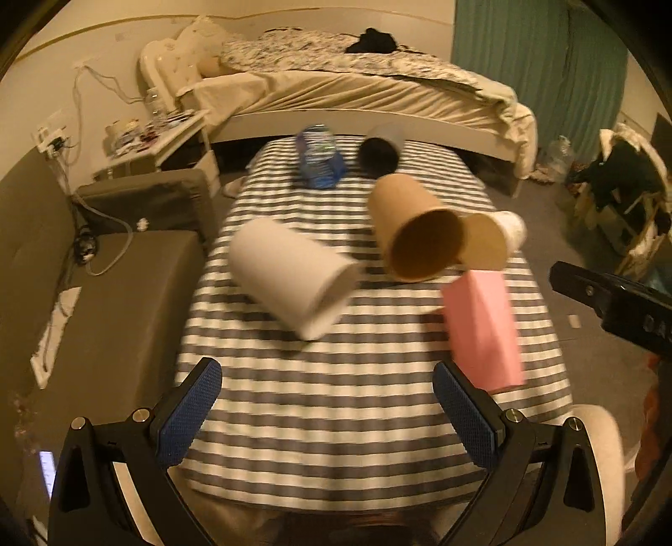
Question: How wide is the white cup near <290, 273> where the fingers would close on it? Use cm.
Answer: Around 6.4 cm, I'd say.

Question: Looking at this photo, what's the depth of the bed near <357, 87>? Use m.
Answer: 0.909 m or so.

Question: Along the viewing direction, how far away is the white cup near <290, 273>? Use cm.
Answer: Looks like 17.6 cm.

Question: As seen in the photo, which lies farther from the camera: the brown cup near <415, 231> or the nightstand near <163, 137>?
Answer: It's the nightstand.

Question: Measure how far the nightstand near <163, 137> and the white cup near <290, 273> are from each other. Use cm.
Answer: They're about 95.3 cm apart.

